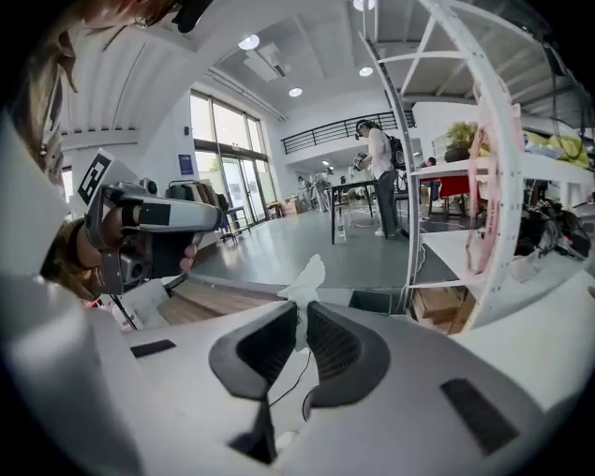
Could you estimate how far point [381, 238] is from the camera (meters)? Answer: Its depth is about 1.583 m.
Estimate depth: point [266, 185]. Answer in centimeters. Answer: Depth: 550.4 cm.
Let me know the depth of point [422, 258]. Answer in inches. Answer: Point [422, 258] sits about 38.9 in away.
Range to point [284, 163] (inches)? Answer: Around 238.6 in.
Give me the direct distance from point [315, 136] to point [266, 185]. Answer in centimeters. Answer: I get 307.4 cm.
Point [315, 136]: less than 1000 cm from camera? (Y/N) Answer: Y.
